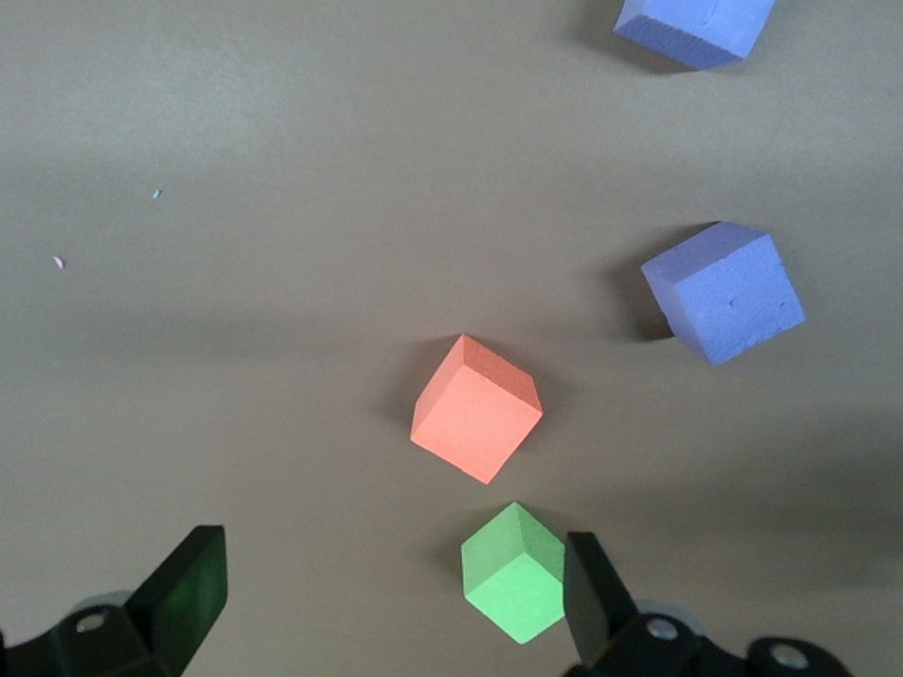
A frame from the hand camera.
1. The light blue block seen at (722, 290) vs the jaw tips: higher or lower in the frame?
higher
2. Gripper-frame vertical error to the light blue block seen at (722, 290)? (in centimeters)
up by 7.7 centimeters
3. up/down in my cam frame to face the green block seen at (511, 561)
down
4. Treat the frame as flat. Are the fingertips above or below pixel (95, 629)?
above
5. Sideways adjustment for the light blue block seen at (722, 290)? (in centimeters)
right by 17.4 centimeters
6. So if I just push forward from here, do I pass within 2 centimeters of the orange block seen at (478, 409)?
no
